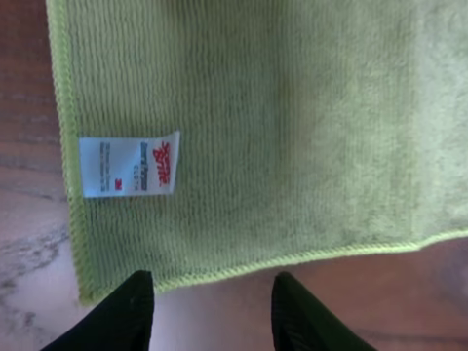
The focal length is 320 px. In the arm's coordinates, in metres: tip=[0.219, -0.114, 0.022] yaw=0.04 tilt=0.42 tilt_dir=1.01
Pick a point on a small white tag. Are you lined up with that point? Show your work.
Small white tag: pixel (128, 165)
Where the gripper would land: (192, 258)
Gap right in the picture ≈ -0.023 m
Gap up in the picture ≈ 0.035 m
Picture right, in the arm's axes = (cos(yaw), sin(yaw)) = (cos(0.04), sin(0.04)) = (0.999, 0.040)
Picture up, in the arm's axes = (-sin(yaw), cos(yaw)) = (-0.040, 0.999)
Move = gap right × picture right + gap up × picture up = -0.023 × (0.999, 0.040) + 0.035 × (-0.040, 0.999) = (-0.024, 0.034) m
Target = tip + move = (0.219, -0.114) + (-0.024, 0.034) = (0.195, -0.080) m
Distance to move = √((-0.024)² + 0.034²) = 0.042 m
Lined up (within 0.02 m)? 0.042 ≥ 0.02, so no
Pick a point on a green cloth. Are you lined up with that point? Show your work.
Green cloth: pixel (338, 101)
Where the gripper would land: (192, 258)
Gap right in the picture ≈ 0.061 m
Gap up in the picture ≈ 0.060 m
Picture right, in the arm's axes = (cos(yaw), sin(yaw)) = (cos(0.04), sin(0.04)) = (0.999, 0.040)
Picture up, in the arm's axes = (-sin(yaw), cos(yaw)) = (-0.040, 0.999)
Move = gap right × picture right + gap up × picture up = 0.061 × (0.999, 0.040) + 0.060 × (-0.040, 0.999) = (0.059, 0.062) m
Target = tip + move = (0.219, -0.114) + (0.059, 0.062) = (0.278, -0.052) m
Distance to move = √(0.059² + 0.062²) = 0.086 m
Lined up (within 0.02 m)? 0.086 ≥ 0.02, so no
